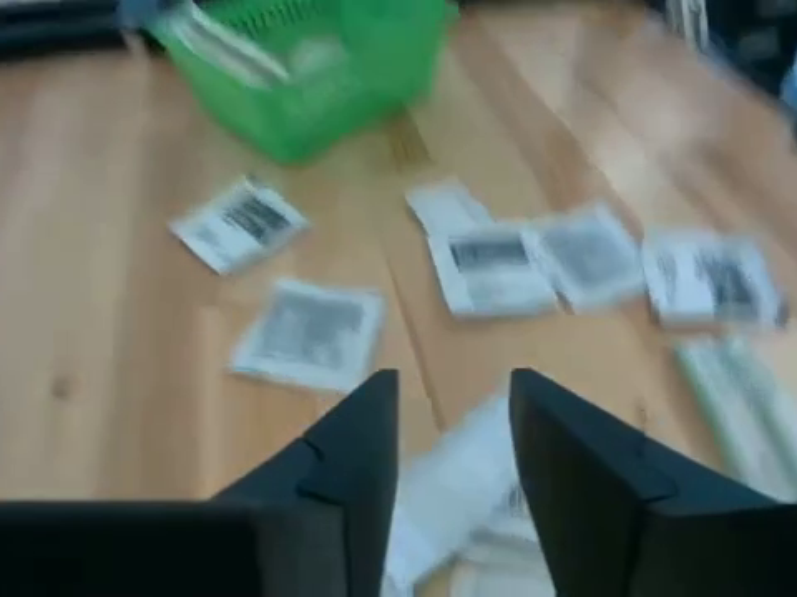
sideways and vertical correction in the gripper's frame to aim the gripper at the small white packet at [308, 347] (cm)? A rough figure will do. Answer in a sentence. To line the gripper up with the small white packet at [308, 347] in its own frame, it should move 5 centimetres left and 4 centimetres down.
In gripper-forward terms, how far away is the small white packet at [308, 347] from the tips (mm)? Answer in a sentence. Along where the gripper points, the separation between its tips and the small white packet at [308, 347] is 118 millimetres.
